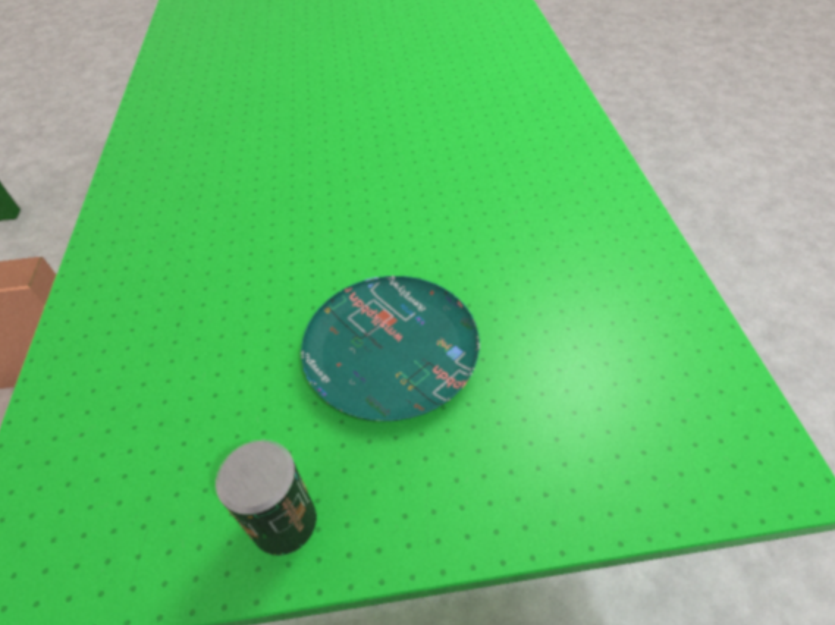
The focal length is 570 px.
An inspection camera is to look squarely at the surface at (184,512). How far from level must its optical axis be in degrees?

90

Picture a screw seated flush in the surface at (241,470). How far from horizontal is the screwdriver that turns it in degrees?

90

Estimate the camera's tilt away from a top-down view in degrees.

39

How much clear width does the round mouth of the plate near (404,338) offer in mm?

214

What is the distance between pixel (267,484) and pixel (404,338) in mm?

284

